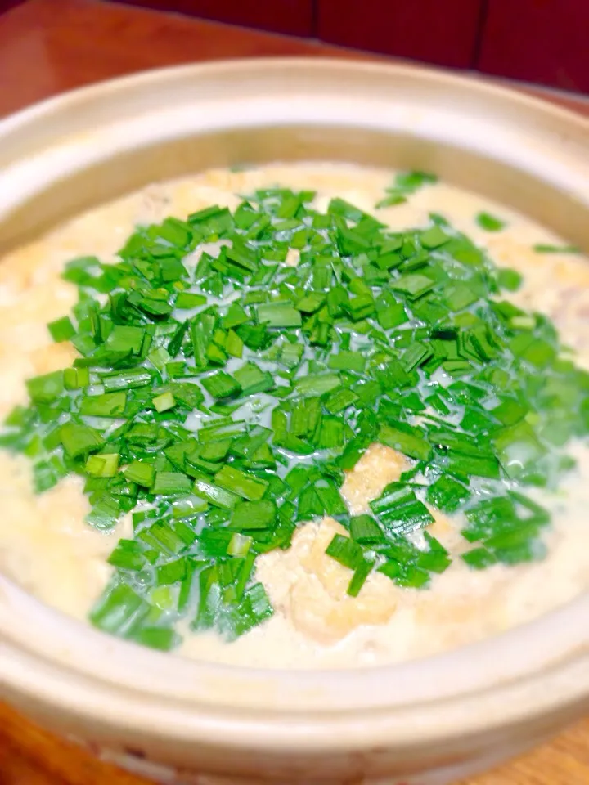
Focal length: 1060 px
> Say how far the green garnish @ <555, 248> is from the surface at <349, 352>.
9.4 centimeters
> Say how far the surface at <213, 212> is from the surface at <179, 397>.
9.0 centimeters
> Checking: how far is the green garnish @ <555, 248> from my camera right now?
38.4 centimeters
